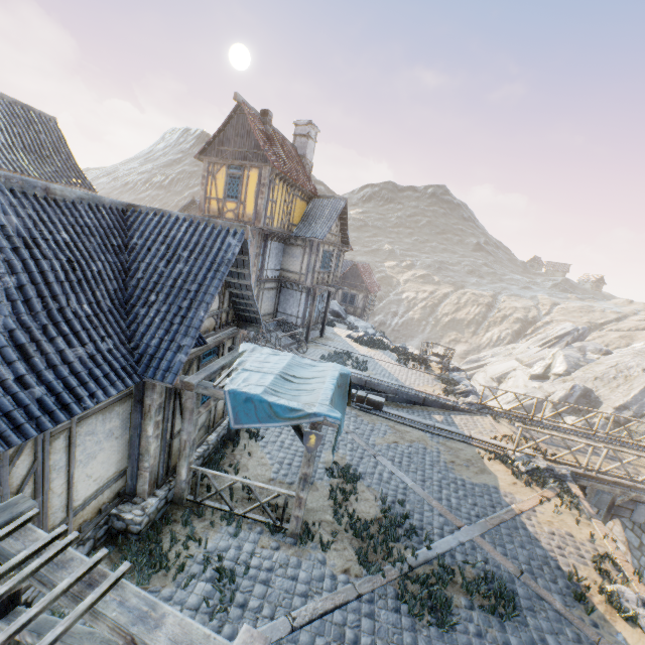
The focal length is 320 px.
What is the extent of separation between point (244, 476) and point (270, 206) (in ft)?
44.8

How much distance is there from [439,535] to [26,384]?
29.4 ft

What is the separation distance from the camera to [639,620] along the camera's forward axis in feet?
22.0

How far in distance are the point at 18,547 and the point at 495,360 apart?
180 ft

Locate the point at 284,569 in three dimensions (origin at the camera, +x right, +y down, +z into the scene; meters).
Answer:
(-0.75, 4.90, 6.39)

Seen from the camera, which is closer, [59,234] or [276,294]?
[59,234]

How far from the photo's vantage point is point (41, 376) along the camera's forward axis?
173 inches

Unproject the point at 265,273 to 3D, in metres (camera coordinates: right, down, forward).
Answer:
(-3.53, -3.03, 19.98)

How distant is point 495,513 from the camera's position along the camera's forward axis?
29.8 ft

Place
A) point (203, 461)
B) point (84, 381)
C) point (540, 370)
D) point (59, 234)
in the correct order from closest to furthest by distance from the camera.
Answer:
point (84, 381), point (59, 234), point (203, 461), point (540, 370)

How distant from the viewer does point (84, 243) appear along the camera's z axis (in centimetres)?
618

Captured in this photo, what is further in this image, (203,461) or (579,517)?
(579,517)

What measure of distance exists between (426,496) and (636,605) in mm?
4555

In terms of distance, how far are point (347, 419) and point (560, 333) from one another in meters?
44.2

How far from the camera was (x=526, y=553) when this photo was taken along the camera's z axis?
26.1 ft

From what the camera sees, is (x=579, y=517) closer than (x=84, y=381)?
No

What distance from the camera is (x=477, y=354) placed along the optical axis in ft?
177

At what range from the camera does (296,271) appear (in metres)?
21.3

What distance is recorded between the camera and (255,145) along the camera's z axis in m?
16.7

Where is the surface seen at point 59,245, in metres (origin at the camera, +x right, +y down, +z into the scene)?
(-4.61, -1.35, 5.66)

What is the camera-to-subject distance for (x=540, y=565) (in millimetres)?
7672

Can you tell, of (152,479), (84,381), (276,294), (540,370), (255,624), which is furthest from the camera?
(540,370)

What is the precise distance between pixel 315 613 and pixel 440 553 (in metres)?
3.33
